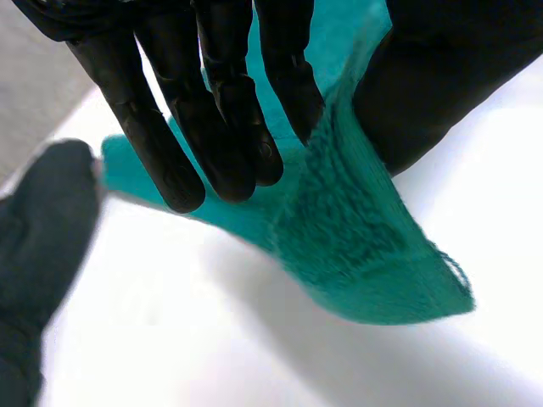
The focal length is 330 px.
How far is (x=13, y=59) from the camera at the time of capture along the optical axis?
23.14 inches

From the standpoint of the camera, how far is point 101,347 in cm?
27.4

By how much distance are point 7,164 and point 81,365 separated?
0.54 m

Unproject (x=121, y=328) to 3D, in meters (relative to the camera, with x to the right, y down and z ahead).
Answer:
(-0.126, 0.102, 0.277)

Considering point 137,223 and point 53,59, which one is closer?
point 137,223

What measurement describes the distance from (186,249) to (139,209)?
90 millimetres

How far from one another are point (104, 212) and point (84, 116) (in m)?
0.35

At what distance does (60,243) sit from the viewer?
0.33 meters

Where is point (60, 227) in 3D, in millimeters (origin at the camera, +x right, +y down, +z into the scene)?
(-214, 22, 334)

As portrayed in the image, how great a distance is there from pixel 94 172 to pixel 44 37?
40.7 cm

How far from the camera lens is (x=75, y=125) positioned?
1.996 ft

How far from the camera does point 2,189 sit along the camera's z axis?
0.62 m

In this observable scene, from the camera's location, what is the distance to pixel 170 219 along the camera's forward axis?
319mm

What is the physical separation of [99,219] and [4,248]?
8.6 centimetres

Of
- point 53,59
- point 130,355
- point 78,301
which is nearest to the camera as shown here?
point 130,355

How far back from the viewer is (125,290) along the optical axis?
0.29m

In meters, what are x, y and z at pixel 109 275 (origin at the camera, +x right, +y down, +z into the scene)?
(-0.154, 0.065, 0.313)

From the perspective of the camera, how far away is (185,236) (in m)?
0.30

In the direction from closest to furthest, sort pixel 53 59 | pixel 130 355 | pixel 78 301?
pixel 130 355 < pixel 78 301 < pixel 53 59

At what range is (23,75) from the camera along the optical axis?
1.975 ft

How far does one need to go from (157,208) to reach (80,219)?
0.09m

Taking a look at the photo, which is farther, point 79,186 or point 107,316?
point 79,186

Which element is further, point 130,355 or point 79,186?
point 79,186
